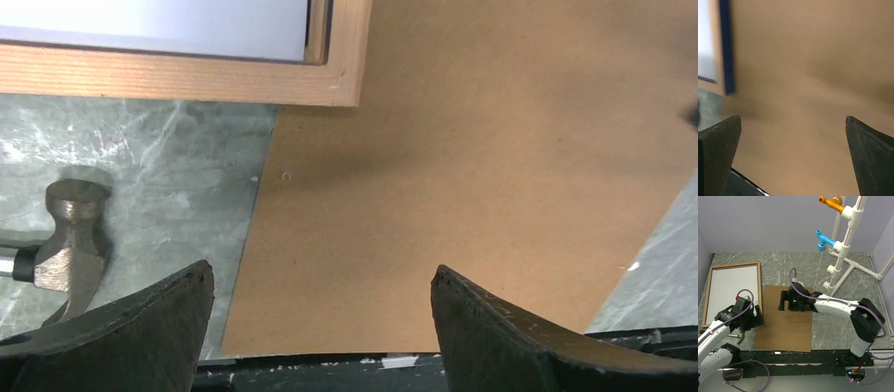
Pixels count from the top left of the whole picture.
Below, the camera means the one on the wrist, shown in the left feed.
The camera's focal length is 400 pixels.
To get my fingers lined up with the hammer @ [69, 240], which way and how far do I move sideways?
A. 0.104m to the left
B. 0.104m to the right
A

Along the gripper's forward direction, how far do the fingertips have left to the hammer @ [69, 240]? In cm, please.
1.4cm

